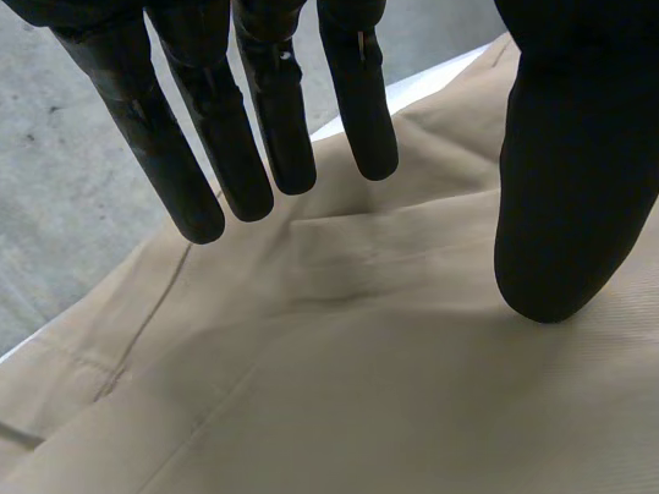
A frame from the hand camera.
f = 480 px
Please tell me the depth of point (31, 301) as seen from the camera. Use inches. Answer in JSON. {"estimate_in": 18.0}
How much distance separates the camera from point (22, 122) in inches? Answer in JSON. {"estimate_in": 18.6}
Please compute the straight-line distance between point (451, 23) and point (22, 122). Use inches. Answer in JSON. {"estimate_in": 39.5}
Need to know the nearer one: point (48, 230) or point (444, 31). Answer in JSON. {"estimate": "point (48, 230)"}
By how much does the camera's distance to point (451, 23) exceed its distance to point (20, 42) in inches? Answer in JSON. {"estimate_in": 27.0}
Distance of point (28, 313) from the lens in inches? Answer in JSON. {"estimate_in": 17.8}
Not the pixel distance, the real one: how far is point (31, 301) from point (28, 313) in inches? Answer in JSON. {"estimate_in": 0.5}
